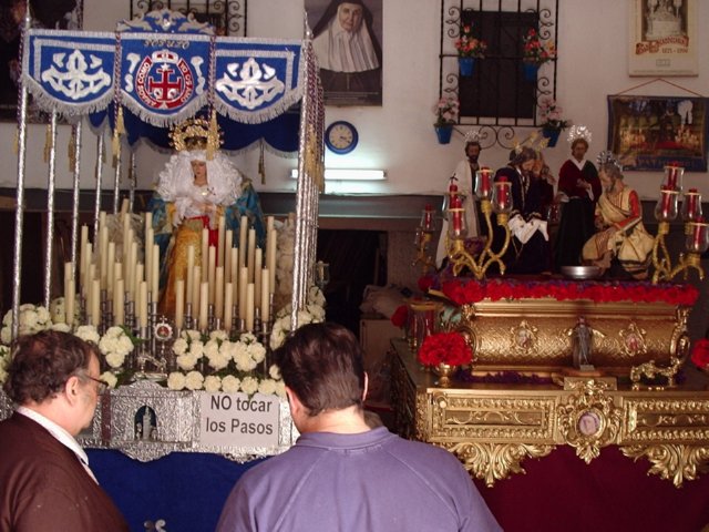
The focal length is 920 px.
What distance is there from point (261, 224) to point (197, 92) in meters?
1.92

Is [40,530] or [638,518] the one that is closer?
[40,530]

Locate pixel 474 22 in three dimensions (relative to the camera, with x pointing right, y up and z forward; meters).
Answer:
(1.16, 2.35, 8.85)

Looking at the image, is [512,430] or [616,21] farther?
[616,21]

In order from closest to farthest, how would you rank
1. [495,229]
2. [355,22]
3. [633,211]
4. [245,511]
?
[245,511]
[633,211]
[495,229]
[355,22]

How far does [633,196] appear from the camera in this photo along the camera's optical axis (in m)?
6.01

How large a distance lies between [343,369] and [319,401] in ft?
0.31

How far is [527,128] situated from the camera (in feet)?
29.1

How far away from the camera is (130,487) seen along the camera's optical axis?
16.4 feet

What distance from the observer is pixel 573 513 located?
520 centimetres

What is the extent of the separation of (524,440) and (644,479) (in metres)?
0.74

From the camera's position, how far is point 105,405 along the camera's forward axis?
4.98 metres

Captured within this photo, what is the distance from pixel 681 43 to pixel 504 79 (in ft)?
5.68

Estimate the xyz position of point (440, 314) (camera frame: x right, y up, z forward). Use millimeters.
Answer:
(589, -331, 6281)

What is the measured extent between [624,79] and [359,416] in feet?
24.5

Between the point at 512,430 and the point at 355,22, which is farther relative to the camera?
the point at 355,22

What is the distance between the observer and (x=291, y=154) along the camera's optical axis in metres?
6.87

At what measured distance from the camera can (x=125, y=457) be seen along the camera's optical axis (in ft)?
16.4

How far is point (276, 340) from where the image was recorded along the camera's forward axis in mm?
5070

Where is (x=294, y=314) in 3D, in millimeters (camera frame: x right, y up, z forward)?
(-326, -260, 4941)

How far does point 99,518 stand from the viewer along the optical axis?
2.48m

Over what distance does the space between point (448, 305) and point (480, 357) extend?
0.78 meters

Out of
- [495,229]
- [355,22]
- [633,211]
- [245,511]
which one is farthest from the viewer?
[355,22]
